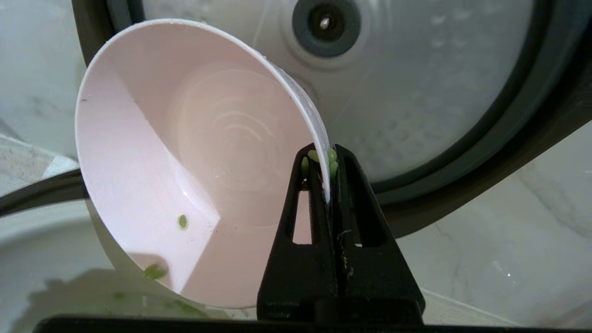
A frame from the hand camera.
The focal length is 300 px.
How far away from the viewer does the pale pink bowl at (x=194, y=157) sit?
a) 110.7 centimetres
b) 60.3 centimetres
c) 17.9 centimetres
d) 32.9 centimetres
c
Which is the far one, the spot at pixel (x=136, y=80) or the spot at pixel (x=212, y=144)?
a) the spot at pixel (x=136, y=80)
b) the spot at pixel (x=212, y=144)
b
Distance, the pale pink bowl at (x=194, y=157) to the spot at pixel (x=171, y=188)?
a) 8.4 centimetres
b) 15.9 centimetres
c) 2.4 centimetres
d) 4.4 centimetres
c
